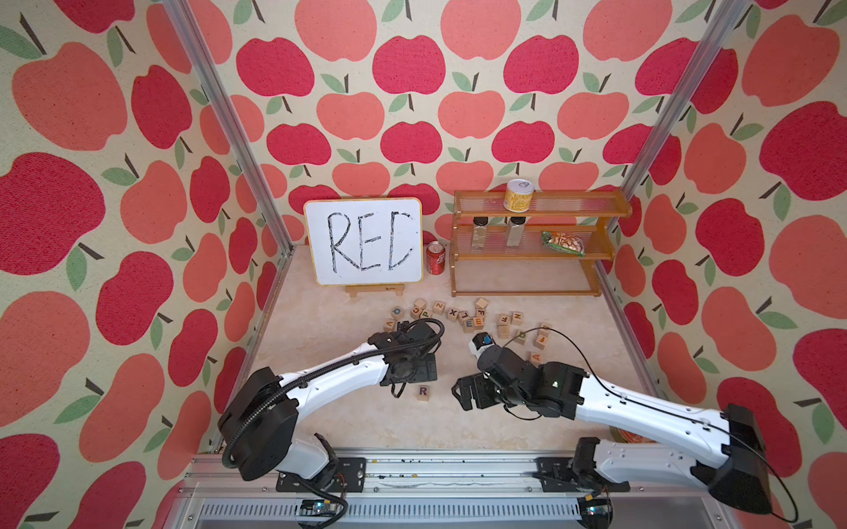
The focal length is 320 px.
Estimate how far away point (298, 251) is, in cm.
123.0
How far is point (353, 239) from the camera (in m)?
0.99
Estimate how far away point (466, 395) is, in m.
0.66
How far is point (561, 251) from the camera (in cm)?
95.9
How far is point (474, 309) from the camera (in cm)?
104.3
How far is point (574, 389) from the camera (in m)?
0.51
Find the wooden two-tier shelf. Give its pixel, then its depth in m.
(555, 247), 0.965 m
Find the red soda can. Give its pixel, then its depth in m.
(436, 252), 1.069 m
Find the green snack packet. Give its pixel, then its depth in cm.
(571, 244), 95.2 cm
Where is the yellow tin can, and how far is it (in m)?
(517, 200), 0.883 m
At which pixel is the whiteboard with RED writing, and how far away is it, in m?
(357, 241), 0.992 m
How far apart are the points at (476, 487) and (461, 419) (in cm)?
15.2
